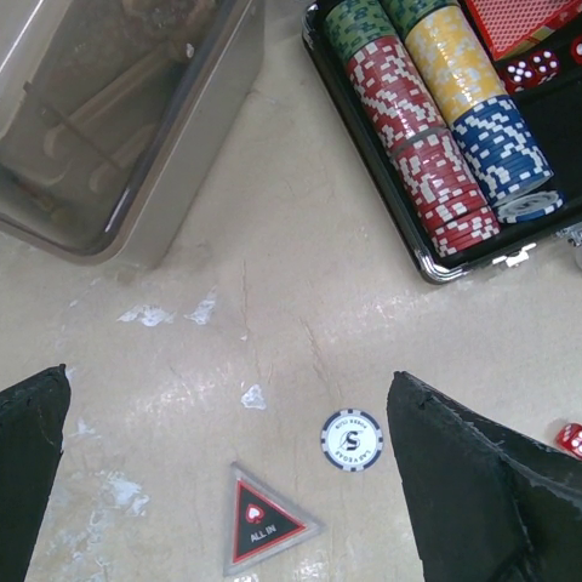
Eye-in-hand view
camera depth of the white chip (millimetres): 342
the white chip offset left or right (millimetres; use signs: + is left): -70
